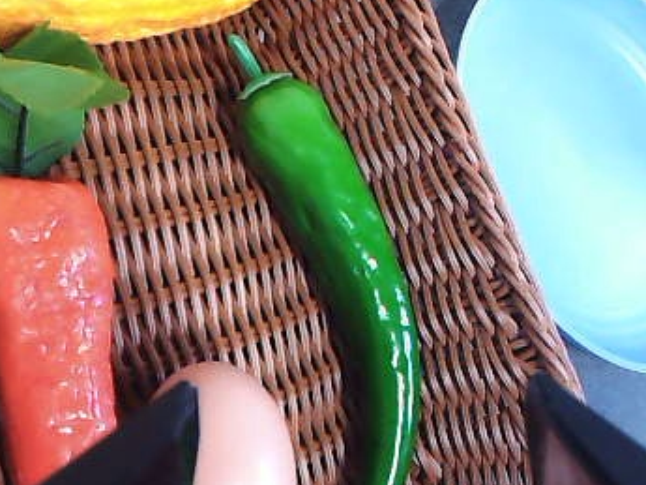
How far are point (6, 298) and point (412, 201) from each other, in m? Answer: From point (6, 298) to point (412, 201) it is 0.141 m.
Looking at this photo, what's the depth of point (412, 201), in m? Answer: In this image, the depth of point (412, 201) is roughly 0.299 m.
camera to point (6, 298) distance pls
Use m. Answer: The camera depth at point (6, 298) is 0.215 m.
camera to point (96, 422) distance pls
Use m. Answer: Along the camera's viewing axis, point (96, 422) is 0.225 m out.
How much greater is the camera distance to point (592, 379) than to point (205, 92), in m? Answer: Measured from the camera, point (592, 379) sits behind point (205, 92) by 0.086 m.
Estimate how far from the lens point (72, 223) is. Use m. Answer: Seen from the camera, point (72, 223) lies at a depth of 0.227 m.
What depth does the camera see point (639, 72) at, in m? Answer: The range from the camera to point (639, 72) is 0.461 m.
